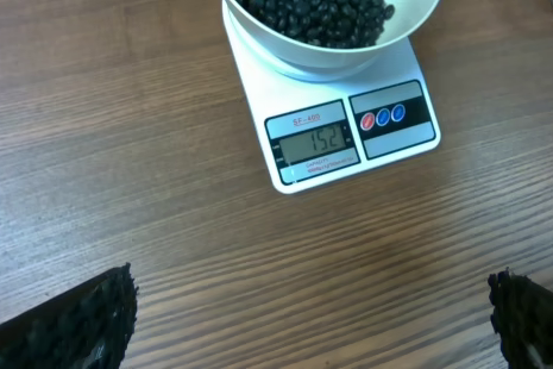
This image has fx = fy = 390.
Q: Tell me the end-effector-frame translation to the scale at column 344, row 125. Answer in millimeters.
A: 17 mm right, 46 mm down and 226 mm forward
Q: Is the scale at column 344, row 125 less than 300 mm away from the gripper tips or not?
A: Yes
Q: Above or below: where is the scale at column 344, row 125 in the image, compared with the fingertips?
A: Above
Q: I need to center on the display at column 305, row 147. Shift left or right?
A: Left
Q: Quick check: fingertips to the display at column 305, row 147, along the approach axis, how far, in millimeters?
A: 211 mm
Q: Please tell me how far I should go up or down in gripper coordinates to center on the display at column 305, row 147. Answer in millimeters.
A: 58 mm down
